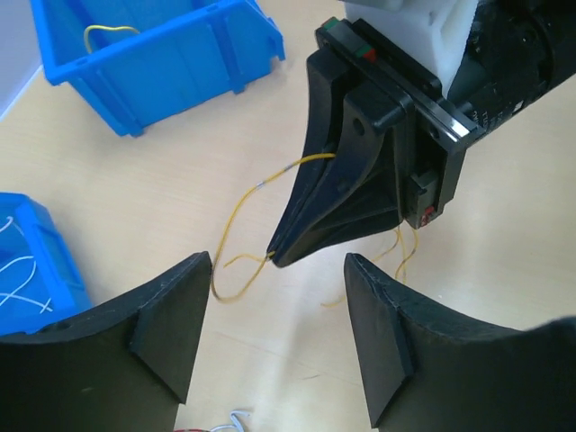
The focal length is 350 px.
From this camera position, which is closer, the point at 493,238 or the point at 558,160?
the point at 493,238

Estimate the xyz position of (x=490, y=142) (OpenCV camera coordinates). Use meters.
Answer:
(0.216, -0.085, 0.377)

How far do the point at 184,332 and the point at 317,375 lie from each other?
0.217m

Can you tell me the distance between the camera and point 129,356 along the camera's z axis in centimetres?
7.8

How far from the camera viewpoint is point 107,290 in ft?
1.154

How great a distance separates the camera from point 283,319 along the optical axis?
0.324 metres

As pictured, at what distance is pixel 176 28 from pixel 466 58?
0.281 meters

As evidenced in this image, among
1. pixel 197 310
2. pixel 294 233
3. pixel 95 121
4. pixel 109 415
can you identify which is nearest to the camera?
pixel 109 415

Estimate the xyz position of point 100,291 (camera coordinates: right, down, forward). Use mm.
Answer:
(-192, 71, 352)

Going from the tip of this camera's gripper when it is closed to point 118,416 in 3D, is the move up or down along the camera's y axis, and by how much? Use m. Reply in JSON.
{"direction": "down", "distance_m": 0.026}

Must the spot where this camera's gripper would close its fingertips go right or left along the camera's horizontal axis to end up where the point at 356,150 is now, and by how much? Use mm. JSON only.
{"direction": "right", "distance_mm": 33}

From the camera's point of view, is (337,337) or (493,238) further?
(493,238)

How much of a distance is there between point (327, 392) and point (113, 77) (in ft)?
1.169

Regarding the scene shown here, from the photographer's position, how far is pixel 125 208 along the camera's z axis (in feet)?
1.274

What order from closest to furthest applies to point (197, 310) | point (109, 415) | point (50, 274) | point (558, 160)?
point (109, 415) → point (197, 310) → point (50, 274) → point (558, 160)

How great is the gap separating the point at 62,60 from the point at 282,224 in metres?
0.310

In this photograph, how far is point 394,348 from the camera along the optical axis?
0.271 ft

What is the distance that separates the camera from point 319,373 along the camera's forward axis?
0.303m

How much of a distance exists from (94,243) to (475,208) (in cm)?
39.8

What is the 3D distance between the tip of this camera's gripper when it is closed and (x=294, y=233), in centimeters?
4.6

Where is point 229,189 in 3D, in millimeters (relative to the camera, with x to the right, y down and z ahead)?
(-66, -34, 384)

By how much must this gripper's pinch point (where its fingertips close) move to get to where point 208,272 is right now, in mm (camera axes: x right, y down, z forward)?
(-29, 6, 0)

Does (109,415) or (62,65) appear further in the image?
(62,65)

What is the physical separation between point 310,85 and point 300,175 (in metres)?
0.047

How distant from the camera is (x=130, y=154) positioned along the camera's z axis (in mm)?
417

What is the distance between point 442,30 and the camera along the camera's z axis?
0.368 feet

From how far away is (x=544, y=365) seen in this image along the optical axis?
3.9 cm
